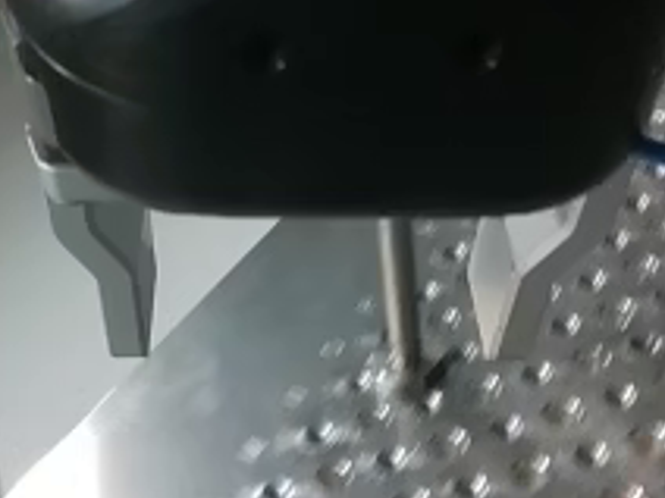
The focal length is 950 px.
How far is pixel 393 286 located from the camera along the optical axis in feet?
0.758

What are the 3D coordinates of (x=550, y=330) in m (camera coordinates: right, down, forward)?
(0.057, 0.022, 0.256)

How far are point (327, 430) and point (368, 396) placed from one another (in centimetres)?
1.5

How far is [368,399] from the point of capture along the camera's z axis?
9.58 inches

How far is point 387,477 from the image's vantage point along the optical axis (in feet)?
0.728

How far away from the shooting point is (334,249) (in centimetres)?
29.8

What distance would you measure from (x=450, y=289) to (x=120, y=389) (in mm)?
97

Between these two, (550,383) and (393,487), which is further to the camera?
(550,383)

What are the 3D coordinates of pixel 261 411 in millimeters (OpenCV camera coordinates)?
(-18, 42, 244)

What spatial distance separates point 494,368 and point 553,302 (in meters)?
0.030

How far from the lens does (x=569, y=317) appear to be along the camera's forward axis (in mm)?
259

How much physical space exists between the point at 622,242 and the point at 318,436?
0.110 metres

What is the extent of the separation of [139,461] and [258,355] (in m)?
0.046

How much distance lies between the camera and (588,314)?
258 mm

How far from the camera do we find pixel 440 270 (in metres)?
0.282

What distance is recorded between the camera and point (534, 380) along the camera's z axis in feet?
0.804

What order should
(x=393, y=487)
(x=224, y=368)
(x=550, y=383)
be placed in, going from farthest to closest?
(x=224, y=368)
(x=550, y=383)
(x=393, y=487)

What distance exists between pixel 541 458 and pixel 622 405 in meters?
0.026

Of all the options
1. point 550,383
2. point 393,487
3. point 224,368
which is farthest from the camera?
point 224,368

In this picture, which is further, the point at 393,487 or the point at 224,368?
the point at 224,368

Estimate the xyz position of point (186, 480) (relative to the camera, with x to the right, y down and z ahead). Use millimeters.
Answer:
(-36, 57, 229)

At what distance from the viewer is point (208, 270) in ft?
5.208
